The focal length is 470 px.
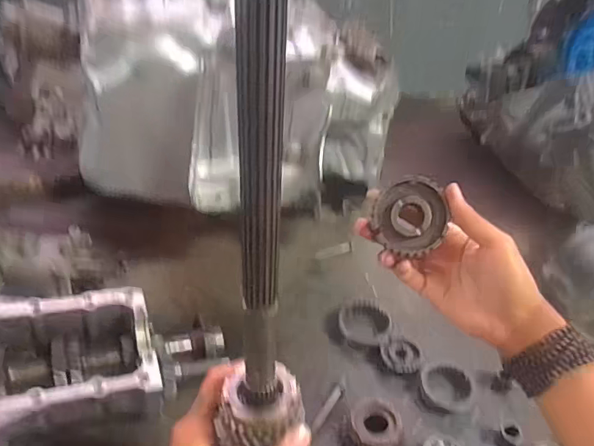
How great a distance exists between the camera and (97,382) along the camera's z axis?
1.504 ft

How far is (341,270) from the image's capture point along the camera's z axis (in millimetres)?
763

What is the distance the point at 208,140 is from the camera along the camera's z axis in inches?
24.24

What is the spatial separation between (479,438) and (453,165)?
796 millimetres

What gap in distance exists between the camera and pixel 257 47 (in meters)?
0.190

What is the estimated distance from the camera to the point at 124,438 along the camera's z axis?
515 millimetres

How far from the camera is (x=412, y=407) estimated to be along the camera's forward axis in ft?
1.895

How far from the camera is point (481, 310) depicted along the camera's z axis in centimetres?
40.3

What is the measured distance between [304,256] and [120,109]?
353 millimetres

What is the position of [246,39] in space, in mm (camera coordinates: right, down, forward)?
(-18, -68, 187)

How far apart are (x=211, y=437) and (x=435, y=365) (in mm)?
379

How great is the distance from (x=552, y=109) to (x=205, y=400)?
750 mm

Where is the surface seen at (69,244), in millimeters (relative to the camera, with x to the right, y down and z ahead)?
(-300, 33, 632)

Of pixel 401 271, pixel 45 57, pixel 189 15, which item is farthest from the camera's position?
pixel 45 57

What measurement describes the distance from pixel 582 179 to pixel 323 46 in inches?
21.86

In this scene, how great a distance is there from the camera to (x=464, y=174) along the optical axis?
1186 millimetres

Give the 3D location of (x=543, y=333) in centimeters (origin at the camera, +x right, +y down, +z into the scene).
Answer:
(20.9, 9.5, 37.7)

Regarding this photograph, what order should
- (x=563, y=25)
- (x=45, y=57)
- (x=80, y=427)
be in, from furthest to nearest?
(x=563, y=25) > (x=45, y=57) > (x=80, y=427)

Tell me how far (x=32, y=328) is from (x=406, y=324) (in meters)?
0.485

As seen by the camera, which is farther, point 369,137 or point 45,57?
point 369,137

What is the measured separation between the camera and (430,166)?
1256mm
